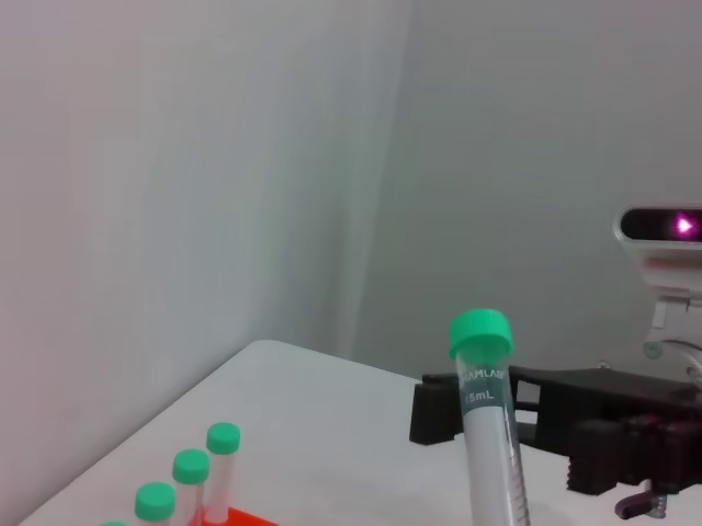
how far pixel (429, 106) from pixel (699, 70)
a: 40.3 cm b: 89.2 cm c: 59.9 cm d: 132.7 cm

a

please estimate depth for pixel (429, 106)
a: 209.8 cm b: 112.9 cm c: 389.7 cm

b

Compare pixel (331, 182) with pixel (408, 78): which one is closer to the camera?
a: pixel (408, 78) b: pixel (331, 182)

b

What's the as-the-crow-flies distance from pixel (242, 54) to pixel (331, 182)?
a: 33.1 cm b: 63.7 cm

a

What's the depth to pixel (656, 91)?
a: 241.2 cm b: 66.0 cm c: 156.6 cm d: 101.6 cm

d

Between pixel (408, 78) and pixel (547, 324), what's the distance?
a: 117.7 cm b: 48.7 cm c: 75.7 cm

b

